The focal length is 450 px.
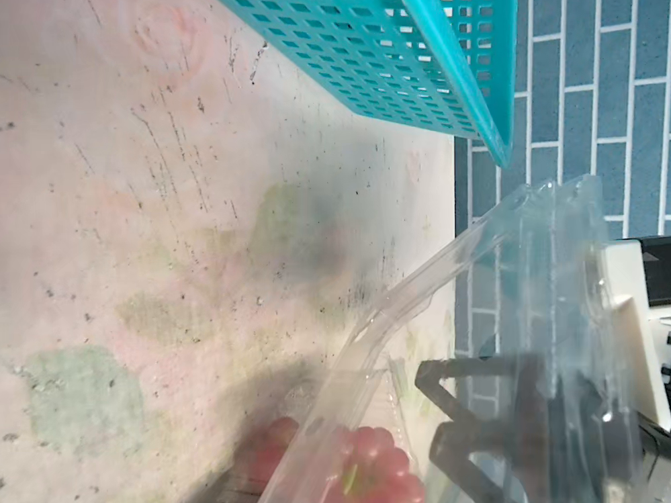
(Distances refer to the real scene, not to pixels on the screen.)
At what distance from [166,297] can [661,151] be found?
1.867 ft

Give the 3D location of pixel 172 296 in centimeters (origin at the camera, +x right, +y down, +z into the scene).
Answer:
(-6.2, 1.7, 19.6)

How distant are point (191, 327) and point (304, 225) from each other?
92mm

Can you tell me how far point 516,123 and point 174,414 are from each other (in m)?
0.542

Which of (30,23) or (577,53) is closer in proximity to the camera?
(30,23)

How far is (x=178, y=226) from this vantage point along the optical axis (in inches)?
7.74

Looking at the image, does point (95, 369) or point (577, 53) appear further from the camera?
point (577, 53)

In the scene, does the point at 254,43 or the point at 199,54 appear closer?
the point at 199,54

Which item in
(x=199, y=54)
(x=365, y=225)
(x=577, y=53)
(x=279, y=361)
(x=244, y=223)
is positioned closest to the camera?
(x=199, y=54)

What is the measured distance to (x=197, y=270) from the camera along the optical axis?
20.5 cm

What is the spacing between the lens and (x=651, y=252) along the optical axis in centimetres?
17.5

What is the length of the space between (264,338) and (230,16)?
14.3 cm

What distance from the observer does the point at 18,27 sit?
149mm

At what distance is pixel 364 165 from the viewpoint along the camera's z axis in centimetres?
33.7

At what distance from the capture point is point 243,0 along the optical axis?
194 mm

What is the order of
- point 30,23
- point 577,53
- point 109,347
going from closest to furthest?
point 30,23
point 109,347
point 577,53

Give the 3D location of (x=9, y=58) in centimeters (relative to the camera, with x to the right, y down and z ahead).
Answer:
(-8.8, -5.0, 14.8)

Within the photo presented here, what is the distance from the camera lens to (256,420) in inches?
9.40

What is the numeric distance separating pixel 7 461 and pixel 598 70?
62.8 centimetres

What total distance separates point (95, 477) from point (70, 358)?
40 mm

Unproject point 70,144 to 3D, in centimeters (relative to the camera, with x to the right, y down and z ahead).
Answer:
(-8.0, -3.1, 16.2)

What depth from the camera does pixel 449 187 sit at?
541 millimetres

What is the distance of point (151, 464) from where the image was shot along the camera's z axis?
0.188 m
